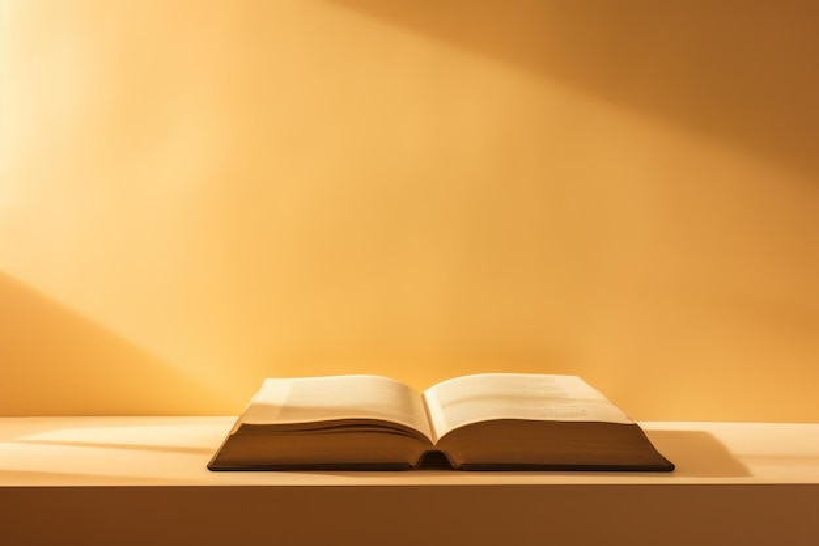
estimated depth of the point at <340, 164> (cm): 123
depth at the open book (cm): 105
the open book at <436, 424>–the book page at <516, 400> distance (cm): 7
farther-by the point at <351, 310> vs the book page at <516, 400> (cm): 17
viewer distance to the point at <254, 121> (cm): 123
